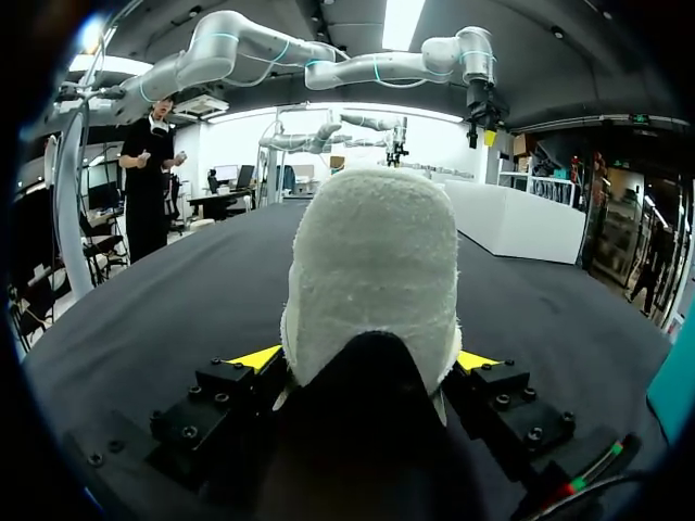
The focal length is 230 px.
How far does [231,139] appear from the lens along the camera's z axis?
160.13 inches

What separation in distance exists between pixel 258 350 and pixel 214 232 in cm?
41.0

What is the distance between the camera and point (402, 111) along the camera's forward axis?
3.80m

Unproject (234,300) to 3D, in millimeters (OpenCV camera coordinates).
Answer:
(-129, 33, 199)

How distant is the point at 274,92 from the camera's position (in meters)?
3.56

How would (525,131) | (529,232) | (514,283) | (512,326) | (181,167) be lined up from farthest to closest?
(181,167) → (525,131) → (529,232) → (514,283) → (512,326)

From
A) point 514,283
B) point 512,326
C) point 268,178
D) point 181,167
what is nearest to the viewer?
point 512,326

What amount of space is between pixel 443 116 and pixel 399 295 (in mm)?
5135

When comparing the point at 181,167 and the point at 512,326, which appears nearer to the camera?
the point at 512,326

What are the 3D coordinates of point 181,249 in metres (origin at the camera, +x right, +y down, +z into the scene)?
(-0.336, -0.033, 0.322)

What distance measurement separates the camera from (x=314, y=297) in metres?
0.07

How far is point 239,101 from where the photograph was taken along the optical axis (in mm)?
3527

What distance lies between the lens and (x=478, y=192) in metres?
0.48

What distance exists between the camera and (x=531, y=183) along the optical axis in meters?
2.91

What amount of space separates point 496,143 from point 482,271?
515.9cm

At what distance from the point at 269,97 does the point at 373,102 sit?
2.23 m

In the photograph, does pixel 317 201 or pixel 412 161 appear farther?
pixel 412 161

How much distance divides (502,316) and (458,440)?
0.16 metres

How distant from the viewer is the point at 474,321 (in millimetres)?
197

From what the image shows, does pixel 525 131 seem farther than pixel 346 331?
Yes

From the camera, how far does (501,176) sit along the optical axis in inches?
154.32

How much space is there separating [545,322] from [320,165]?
462.0cm

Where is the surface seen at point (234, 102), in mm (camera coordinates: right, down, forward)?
(-2924, -3709, 3513)
